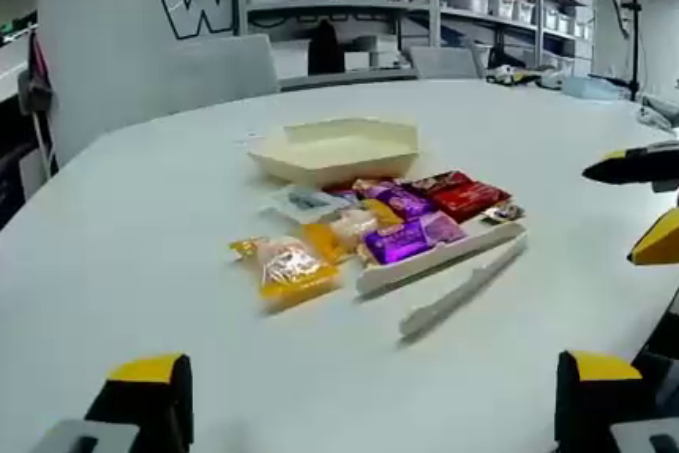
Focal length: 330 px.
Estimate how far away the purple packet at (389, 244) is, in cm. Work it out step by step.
True size ≈ 4.0 cm
Opposite edges: (369, 251), (423, 233)
Apparent size = √((423 − 369)² + (251 − 233)²) = 57 px
Depth = focal length × true size ÷ apparent size = 330 × 4.0 ÷ 57 = 23.2 cm
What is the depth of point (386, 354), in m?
0.162
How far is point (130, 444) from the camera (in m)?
0.097
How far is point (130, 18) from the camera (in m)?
1.706
